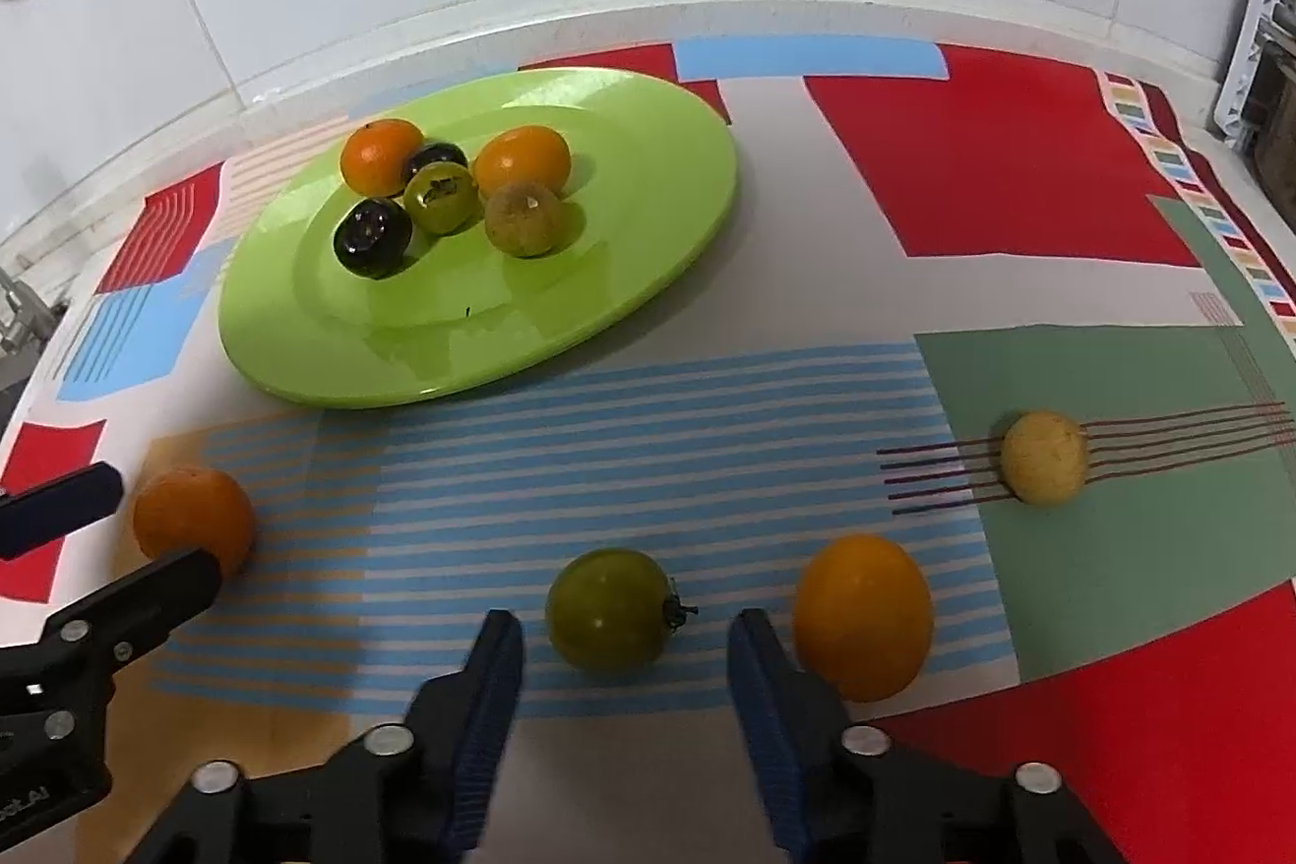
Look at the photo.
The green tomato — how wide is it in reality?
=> 29 mm
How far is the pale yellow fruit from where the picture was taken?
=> 125 mm
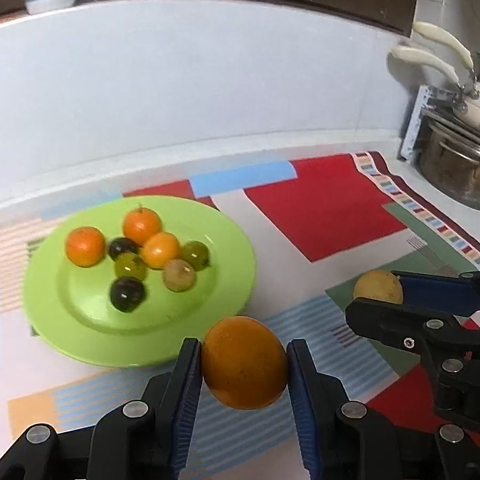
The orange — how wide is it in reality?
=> 30 mm
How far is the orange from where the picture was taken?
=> 105 mm
